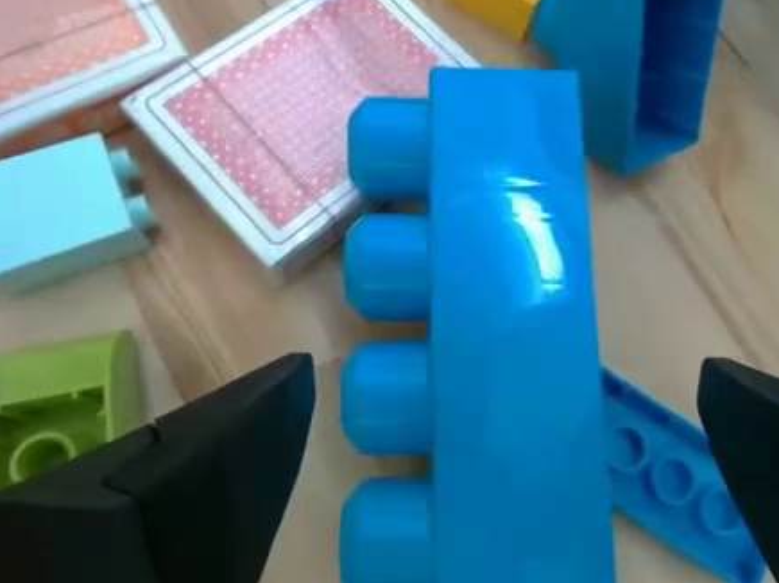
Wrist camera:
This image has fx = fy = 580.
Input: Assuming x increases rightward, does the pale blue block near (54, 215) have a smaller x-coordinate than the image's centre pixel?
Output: Yes
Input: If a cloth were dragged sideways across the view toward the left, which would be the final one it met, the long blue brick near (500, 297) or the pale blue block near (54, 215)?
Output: The pale blue block
